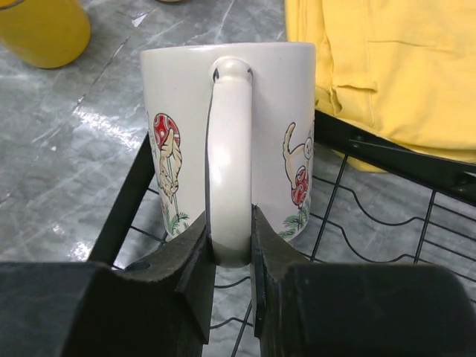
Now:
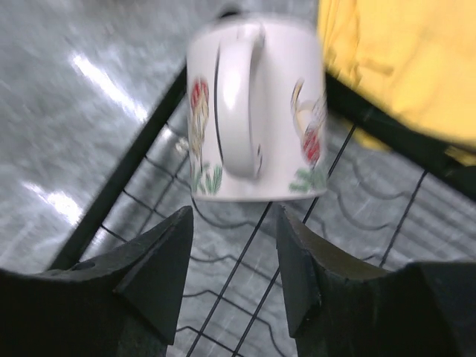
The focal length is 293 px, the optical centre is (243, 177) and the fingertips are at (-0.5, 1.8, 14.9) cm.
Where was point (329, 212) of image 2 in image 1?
[336, 249]
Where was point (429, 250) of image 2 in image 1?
[457, 273]
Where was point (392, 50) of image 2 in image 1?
[372, 65]
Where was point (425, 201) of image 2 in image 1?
[442, 220]
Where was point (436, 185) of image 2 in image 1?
[451, 200]
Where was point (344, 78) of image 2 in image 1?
[324, 106]
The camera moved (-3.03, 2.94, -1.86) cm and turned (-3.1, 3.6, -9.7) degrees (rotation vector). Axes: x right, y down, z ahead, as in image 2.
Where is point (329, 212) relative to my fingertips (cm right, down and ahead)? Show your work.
Match in image 1: (336, 249)
Lens distortion: small
With the camera's turn undone = (336, 249) rotated by (3.1, -3.6, 9.7) degrees = (303, 244)
Disparity in y = 244 - 212 = 32 px
Pixels from centre = 244 - 177 = 67 px
Depth = (focal length * move down - pixels from centre * move ahead) / disparity = (293 * 2.94 - 67 * (-1.86)) / 32 = (861.42 - (-124.62)) / 32 = 986.04 / 32 = 30.8 cm
Right of the camera = (x - centre x) * depth / focal length = (329 - 243) * 30.8 / 293 = 9.0 cm
Down from the camera = (y - centre y) * depth / focal length = (212 - 177) * 30.8 / 293 = 3.7 cm
Offset = (right, down, depth) - fingertips = (9.0, 3.7, 30.8) - (-0.5, 1.8, 14.9) = (9.5, 1.9, 15.9) cm
Between the fingers? no
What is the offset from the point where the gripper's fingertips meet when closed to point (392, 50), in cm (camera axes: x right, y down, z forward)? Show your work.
Match in image 1: (372, 65)
Lens distortion: small
With the camera's turn undone = (372, 65) rotated by (3.1, -3.6, 9.7) degrees = (371, 72)
Disparity in y = 72 - 50 = 22 px
Pixels from centre = 72 - 177 = -105 px
Depth = (focal length * move down - pixels from centre * move ahead) / disparity = (293 * 2.94 - (-105) * (-1.86)) / 22 = (861.42 - 195.3) / 22 = 666.12 / 22 = 30.3 cm
Right of the camera: about 15.6 cm
Down from the camera: about -13.2 cm
Offset = (right, down, depth) - fingertips = (15.6, -13.2, 30.3) - (-0.5, 1.8, 14.9) = (16.1, -15.0, 15.4) cm
Between the fingers? no
